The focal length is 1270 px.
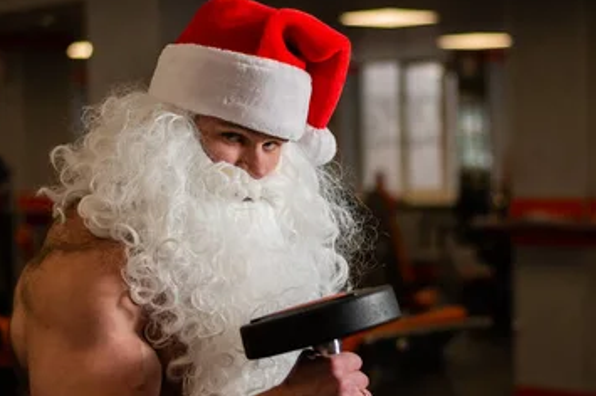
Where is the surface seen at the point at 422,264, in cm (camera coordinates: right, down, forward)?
(106, 57, 1076)

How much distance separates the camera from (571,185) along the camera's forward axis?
23.9ft

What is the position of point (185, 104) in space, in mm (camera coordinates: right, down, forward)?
(-154, -128, 1747)

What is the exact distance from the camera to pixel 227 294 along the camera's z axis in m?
1.67

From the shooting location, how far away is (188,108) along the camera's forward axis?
5.72 feet

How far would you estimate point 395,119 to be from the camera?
52.2ft

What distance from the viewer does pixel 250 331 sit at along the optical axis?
4.73ft

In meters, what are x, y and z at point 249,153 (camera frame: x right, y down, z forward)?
(-0.07, -0.06, 1.76)

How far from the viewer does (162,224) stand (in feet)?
5.41

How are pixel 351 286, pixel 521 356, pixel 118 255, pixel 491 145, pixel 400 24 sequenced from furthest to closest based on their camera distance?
1. pixel 491 145
2. pixel 400 24
3. pixel 521 356
4. pixel 351 286
5. pixel 118 255

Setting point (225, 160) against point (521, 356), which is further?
point (521, 356)

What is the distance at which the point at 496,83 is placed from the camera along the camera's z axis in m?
14.2

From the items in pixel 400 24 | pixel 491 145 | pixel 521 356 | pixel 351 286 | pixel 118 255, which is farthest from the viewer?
pixel 491 145

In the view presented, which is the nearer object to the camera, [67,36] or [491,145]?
[67,36]

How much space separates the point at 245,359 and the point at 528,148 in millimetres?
5976

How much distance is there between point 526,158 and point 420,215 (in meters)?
6.67

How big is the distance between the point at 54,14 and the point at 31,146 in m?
2.28

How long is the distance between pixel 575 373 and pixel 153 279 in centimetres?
606

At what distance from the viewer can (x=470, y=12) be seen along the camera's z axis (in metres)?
10.0

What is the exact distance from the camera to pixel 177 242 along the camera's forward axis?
1.64 meters

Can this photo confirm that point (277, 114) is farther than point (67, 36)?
No

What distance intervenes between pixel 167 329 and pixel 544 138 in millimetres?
6026

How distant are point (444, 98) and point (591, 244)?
8.37m
